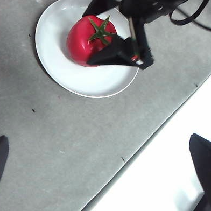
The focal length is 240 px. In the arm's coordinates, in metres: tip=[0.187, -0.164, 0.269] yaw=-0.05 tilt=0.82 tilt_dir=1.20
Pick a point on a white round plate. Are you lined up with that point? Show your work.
White round plate: pixel (58, 60)
Spot straight below the gripper: (44, 172)
Gap right in the image ≈ 0.008 m
Gap up in the image ≈ 0.170 m
Image right, in the arm's axes = (cos(yaw), sin(yaw)) = (cos(-0.05), sin(-0.05)) = (0.999, -0.050)
Image up, in the arm's axes = (-sin(yaw), cos(yaw)) = (0.050, 0.999)
Move = gap right × image right + gap up × image up = 0.008 × (0.999, -0.050) + 0.170 × (0.050, 0.999) = (0.016, 0.169) m
New position = tip + move = (0.187, -0.164) + (0.016, 0.169) = (0.203, 0.005) m
Length of the move = √(0.016² + 0.169²) = 0.170 m
Lined up (within 0.02 m)? 0.170 ≥ 0.02, so no
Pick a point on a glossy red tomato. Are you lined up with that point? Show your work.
Glossy red tomato: pixel (85, 41)
Spot straight below the gripper: (44, 172)
Gap right in the image ≈ 0.036 m
Gap up in the image ≈ 0.174 m
Image right, in the arm's axes = (cos(yaw), sin(yaw)) = (cos(-0.05), sin(-0.05)) = (0.999, -0.050)
Image up, in the arm's axes = (-sin(yaw), cos(yaw)) = (0.050, 0.999)
Move = gap right × image right + gap up × image up = 0.036 × (0.999, -0.050) + 0.174 × (0.050, 0.999) = (0.045, 0.172) m
New position = tip + move = (0.187, -0.164) + (0.045, 0.172) = (0.232, 0.008) m
Length of the move = √(0.045² + 0.172²) = 0.178 m
Lined up (within 0.02 m)? 0.178 ≥ 0.02, so no
